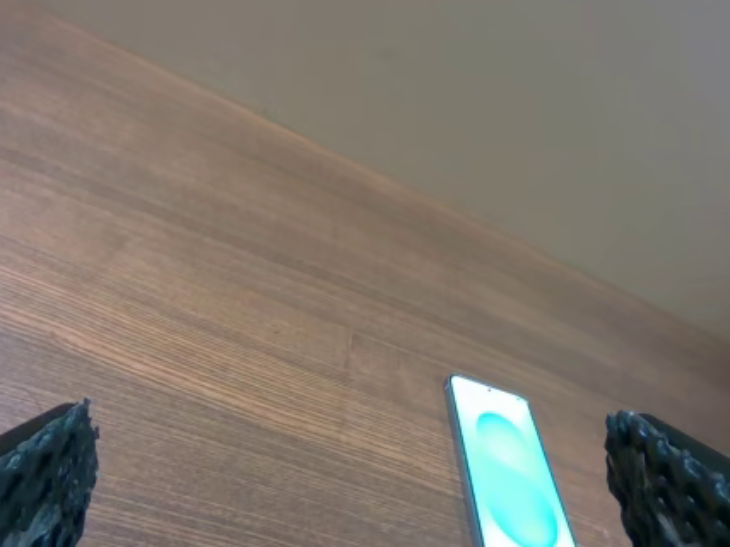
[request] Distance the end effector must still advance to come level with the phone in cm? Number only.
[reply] 16.1
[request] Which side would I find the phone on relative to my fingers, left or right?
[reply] right
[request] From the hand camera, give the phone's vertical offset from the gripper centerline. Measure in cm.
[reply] down by 21.2
